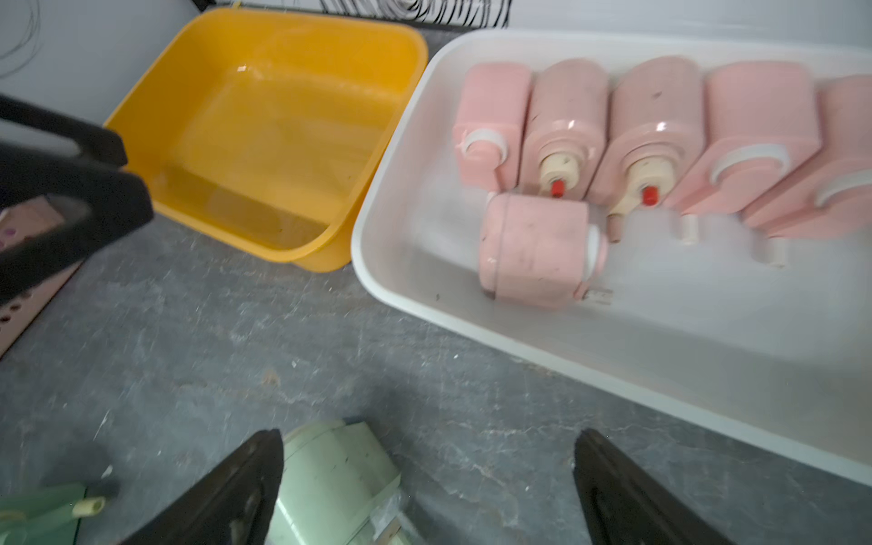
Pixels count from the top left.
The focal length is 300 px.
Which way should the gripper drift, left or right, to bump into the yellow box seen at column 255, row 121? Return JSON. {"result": "left"}
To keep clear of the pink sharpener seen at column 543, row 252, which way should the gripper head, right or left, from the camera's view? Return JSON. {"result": "left"}
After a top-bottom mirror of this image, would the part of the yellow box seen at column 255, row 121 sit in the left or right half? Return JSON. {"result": "left"}
